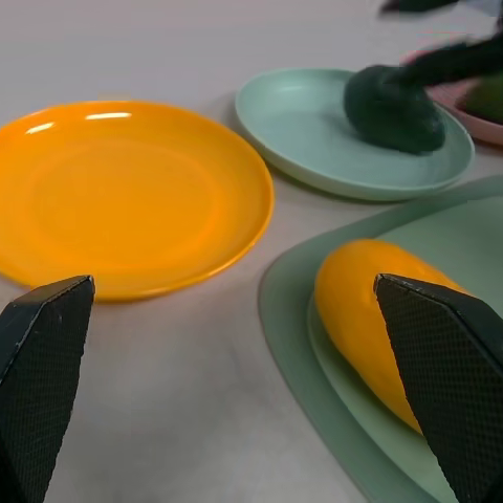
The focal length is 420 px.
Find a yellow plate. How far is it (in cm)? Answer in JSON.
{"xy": [140, 196], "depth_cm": 27.1}
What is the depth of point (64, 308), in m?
0.08
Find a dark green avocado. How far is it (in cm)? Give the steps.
Pixel: (394, 115)
Edge pixels: (362, 70), (420, 154)
Size in the image = √((420 - 362)² + (154 - 70)²) = 102 px
Physical size ≈ 8.4 cm
Depth = focal length × physical size / size in the image = 420 × 8.4 / 102 = 34.6 cm
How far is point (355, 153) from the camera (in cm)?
33.2
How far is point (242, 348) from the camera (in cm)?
20.0
